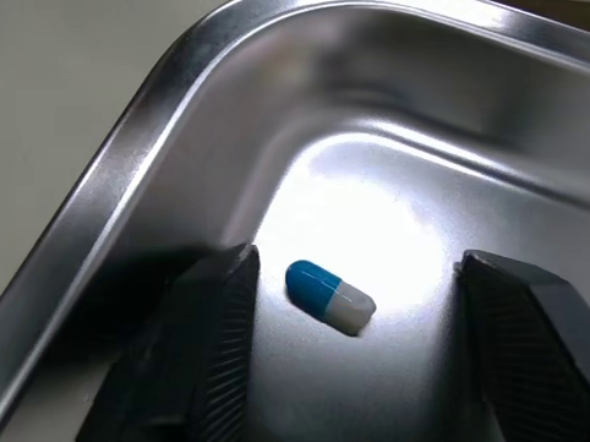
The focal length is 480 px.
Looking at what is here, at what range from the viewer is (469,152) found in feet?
0.370

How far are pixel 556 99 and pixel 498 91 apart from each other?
0.012m

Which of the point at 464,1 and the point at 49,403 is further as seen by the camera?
the point at 464,1

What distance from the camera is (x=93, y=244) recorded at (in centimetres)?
8.4

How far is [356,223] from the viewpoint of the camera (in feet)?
0.356

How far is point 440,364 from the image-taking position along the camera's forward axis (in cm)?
9.6

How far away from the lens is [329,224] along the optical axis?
10.8cm

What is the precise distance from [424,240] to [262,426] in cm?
5.2

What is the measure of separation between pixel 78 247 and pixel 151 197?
15mm

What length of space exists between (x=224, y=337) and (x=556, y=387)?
0.165 ft

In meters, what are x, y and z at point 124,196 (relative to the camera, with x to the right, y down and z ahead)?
(-0.031, -0.004, 0.088)

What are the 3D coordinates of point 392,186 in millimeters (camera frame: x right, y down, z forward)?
(23, -8, 112)

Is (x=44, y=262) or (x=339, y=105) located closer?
(x=44, y=262)

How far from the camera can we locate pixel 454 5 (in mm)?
101

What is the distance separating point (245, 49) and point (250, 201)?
0.107 feet

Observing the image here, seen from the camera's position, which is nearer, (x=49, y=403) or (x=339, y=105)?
(x=49, y=403)

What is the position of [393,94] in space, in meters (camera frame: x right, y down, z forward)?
(0.023, -0.030, 0.112)

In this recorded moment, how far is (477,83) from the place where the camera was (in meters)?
0.103

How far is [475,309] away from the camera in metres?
0.096

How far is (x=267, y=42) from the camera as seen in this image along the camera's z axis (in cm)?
10.3
